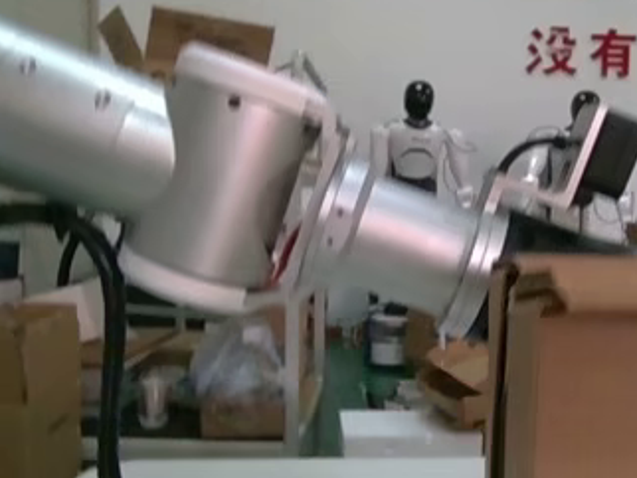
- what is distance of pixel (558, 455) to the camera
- 20.6 cm
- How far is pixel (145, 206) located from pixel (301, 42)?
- 427.8 cm
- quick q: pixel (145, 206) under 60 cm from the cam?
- yes
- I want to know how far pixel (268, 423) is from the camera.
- 171.7 cm
